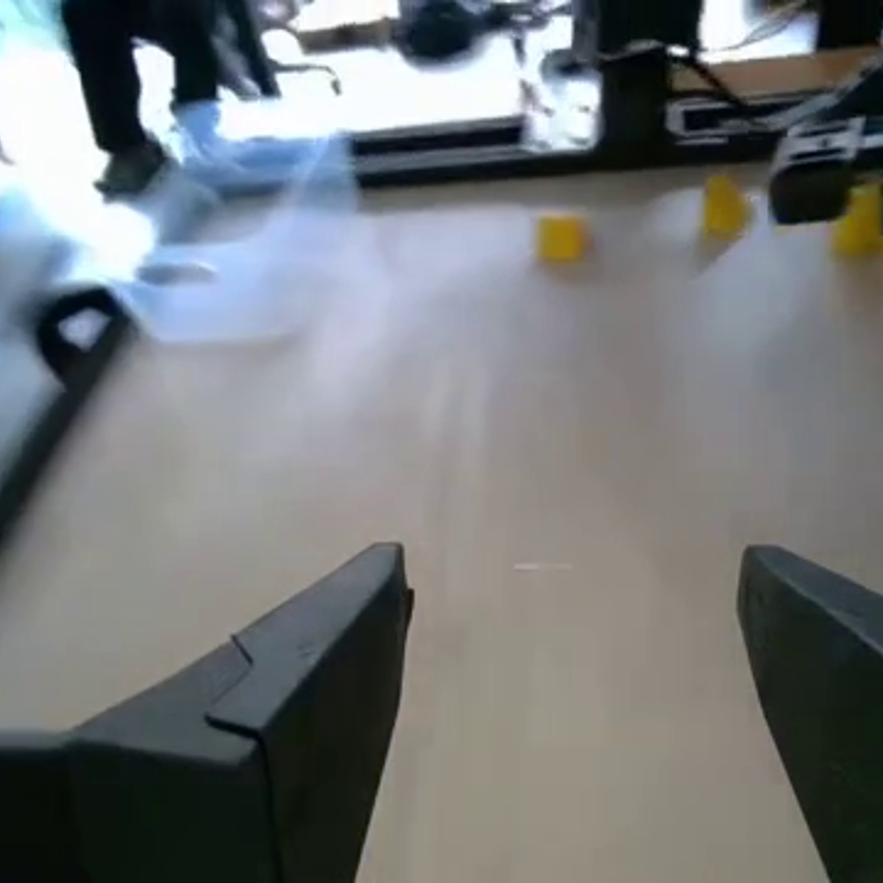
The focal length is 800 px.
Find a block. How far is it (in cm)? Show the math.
Pixel: (727, 212)
Edge pixels: (726, 175), (726, 236)
Apparent span = 236 - 175 = 61 px
Actual span ~ 4.0 cm
Distance = focal length * actual span / apparent span = 800 * 4.0 / 61 = 52.5 cm
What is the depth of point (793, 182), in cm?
31.8
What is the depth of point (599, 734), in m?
0.329
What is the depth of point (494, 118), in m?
0.651
